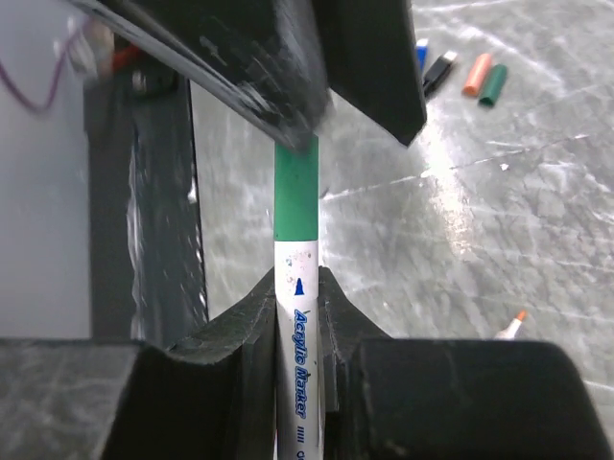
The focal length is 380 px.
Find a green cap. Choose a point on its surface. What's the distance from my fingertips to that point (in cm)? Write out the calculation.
Where the fingertips would meet: at (300, 274), depth ≈ 14.9 cm
Green cap: at (497, 76), depth ≈ 28.7 cm
Ahead = object depth - fingertip depth = 28.7 - 14.9 = 13.8 cm
Right of the fingertips ≈ 14.6 cm
Down from the fingertips ≈ -13.5 cm
Straight-line distance = sqrt(ahead^2 + right^2 + down^2) = sqrt(13.8^2 + 14.6^2 + (-13.5)^2) = 24.2 cm
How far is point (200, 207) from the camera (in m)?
0.344
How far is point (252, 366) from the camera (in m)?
0.069
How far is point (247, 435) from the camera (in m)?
0.070
